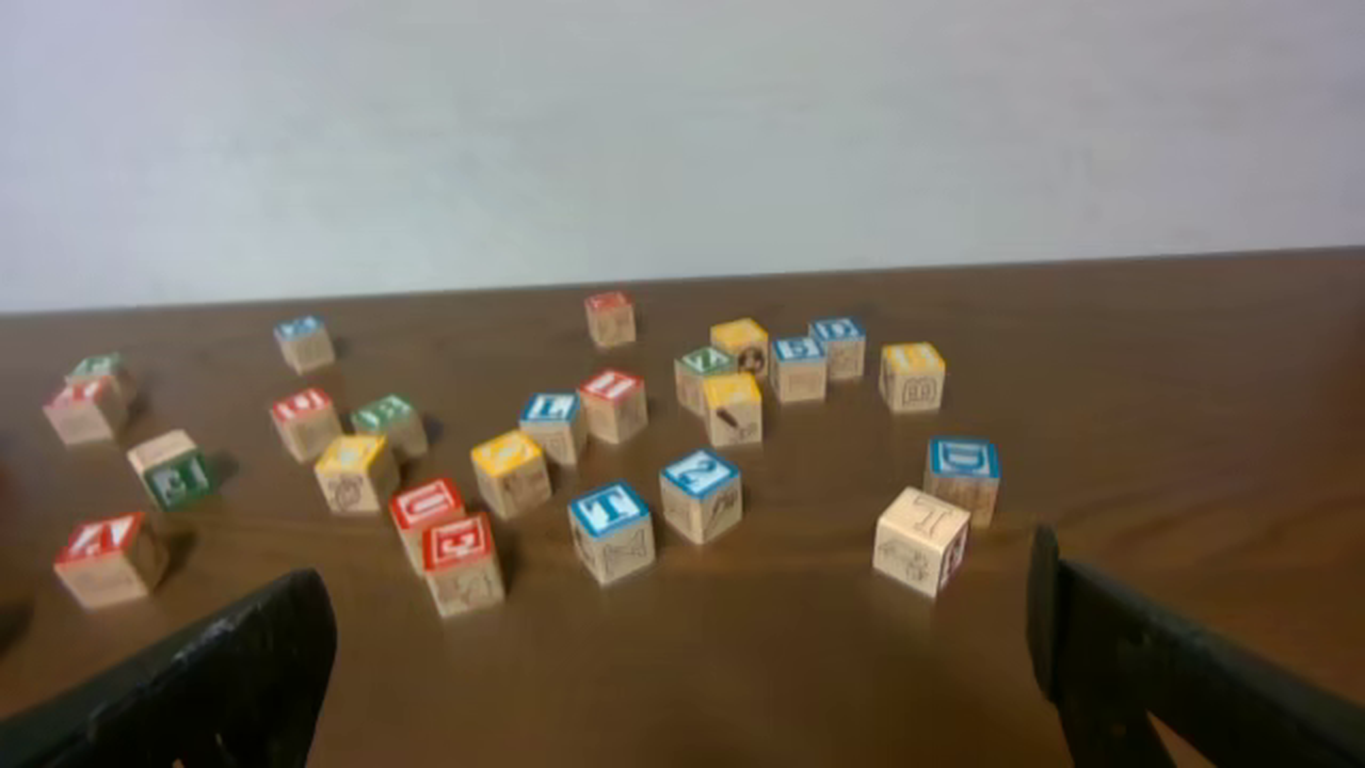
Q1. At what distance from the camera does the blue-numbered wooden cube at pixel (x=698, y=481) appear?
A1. 13.2 inches.

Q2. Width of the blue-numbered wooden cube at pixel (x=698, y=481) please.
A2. 1.5 inches.

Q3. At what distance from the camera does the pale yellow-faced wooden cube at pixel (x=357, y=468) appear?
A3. 14.4 inches.

